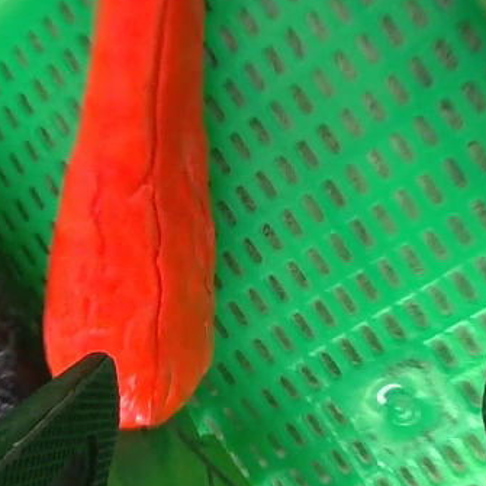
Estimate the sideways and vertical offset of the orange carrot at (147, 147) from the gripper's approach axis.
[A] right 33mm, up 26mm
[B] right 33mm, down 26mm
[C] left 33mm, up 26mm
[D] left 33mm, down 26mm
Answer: C
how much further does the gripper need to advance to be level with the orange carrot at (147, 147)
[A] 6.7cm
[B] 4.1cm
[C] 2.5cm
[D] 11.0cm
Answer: B
